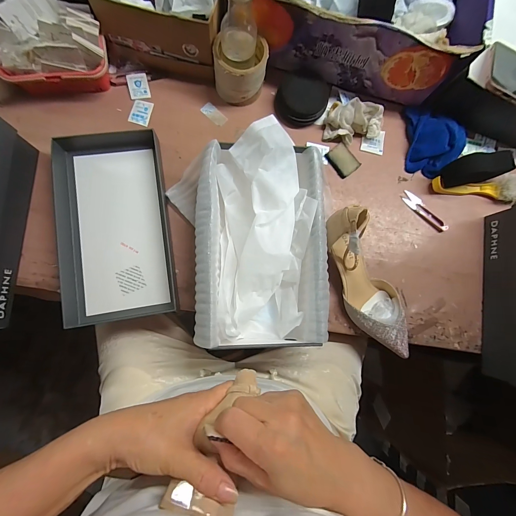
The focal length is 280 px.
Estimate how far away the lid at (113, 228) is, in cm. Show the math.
Endpoints: (102, 133), (121, 319)
Physical span: about 30.7 cm
Span in pixels = sqrt((121 - 102)^2 + (319 - 133)^2) = 187 px
Depth = focal length * physical span / span in pixels = 280 * 30.7 / 187 = 46.0 cm
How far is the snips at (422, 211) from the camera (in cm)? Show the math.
Endpoints: (403, 193), (446, 230)
Physical span: about 10.9 cm
Span in pixels = sqrt((446 - 403)^2 + (230 - 193)^2) = 57 px
Depth = focal length * physical span / span in pixels = 280 * 10.9 / 57 = 53.5 cm
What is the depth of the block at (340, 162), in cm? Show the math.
Endpoints: (330, 149), (351, 174)
Physical span: about 6.1 cm
Span in pixels = sqrt((351 - 330)^2 + (174 - 149)^2) = 33 px
Depth = focal length * physical span / span in pixels = 280 * 6.1 / 33 = 51.8 cm
